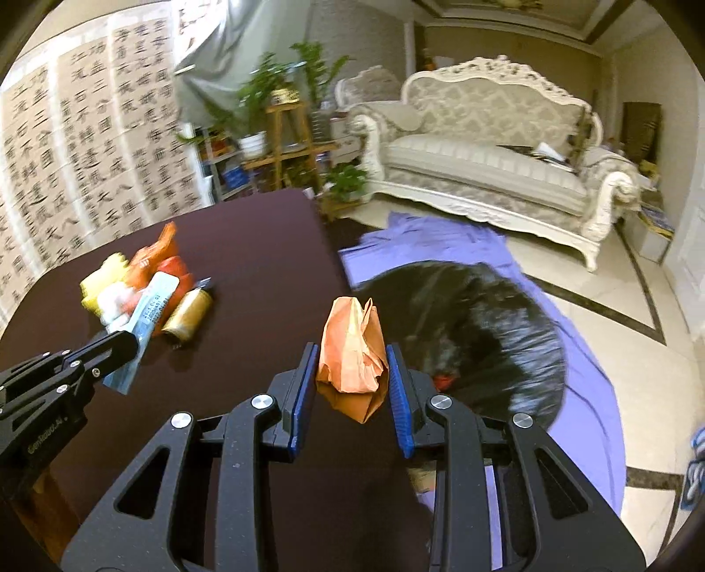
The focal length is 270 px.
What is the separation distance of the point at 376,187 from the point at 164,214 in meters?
1.284

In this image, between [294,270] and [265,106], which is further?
[265,106]

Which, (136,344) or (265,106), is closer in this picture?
(136,344)

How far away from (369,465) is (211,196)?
1467 millimetres

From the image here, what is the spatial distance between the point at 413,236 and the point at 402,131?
771mm

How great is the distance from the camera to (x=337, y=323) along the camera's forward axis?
0.400 ft

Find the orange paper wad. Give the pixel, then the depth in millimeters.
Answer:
(352, 352), 108 millimeters

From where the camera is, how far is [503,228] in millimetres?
1464

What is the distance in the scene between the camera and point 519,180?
116.1cm

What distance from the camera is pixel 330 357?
106 millimetres

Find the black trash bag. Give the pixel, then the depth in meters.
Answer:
(476, 325), 0.354 meters

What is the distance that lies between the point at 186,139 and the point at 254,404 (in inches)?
53.34

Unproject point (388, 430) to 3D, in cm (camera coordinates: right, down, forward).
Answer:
(2.0, 8.5, 14.0)

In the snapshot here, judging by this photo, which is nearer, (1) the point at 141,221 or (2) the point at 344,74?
(1) the point at 141,221

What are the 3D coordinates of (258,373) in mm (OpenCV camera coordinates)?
(-66, 62, 174)

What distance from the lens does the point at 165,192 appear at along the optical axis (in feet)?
3.218

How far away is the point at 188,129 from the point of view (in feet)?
3.108

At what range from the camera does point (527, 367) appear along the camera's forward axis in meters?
0.259

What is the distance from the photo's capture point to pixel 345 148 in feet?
8.090
